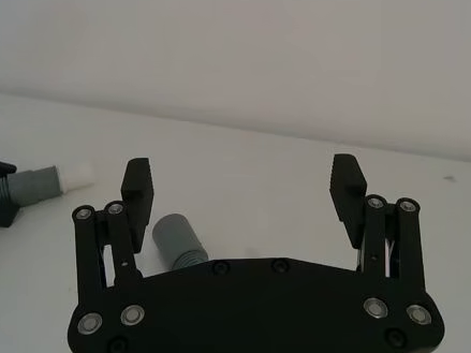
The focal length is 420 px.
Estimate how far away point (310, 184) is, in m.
0.392
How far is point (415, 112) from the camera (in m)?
0.409
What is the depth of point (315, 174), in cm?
40.5
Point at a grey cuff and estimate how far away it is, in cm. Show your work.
Pixel: (177, 239)
Edge pixels: (158, 252), (195, 233)
Size in pixels = √((195 − 158)² + (252 − 233)²) = 42 px
Actual size ≈ 2.7 cm
Distance = focal length × actual size ÷ size in pixels = 420 × 2.7 ÷ 42 = 27.0 cm
